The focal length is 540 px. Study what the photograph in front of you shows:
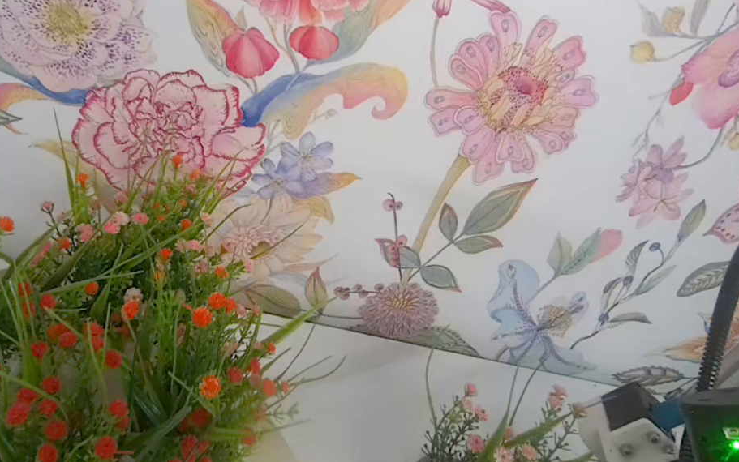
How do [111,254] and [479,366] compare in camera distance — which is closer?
[111,254]

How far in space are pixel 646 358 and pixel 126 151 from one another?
26.24 inches

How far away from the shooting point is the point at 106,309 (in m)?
0.305

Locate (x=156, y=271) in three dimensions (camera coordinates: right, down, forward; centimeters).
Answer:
(-12.7, 2.2, 31.2)

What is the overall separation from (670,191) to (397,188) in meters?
0.280

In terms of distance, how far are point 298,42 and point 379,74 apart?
7.1 cm

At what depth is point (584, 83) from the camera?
1.606ft

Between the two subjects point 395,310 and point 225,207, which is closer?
point 225,207

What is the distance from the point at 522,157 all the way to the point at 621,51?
0.114 metres

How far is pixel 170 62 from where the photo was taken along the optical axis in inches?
16.03

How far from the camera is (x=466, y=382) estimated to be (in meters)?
0.632

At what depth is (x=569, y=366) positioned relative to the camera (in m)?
0.728

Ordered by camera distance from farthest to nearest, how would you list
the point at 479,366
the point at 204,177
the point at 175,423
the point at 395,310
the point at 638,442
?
the point at 479,366 → the point at 395,310 → the point at 204,177 → the point at 638,442 → the point at 175,423

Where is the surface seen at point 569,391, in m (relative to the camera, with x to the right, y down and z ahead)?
(0.236, 0.179, 0.703)

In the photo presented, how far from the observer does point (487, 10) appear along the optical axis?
43.3 cm

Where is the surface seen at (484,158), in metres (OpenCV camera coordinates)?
(0.102, -0.064, 0.514)

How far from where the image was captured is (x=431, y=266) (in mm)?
582

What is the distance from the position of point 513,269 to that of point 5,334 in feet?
1.586

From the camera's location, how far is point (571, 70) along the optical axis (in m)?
0.480

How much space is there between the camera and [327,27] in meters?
0.414

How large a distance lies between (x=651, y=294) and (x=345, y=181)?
399mm

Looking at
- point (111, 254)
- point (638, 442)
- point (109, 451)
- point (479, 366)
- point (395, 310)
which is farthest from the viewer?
point (479, 366)

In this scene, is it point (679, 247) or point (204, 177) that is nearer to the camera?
point (204, 177)
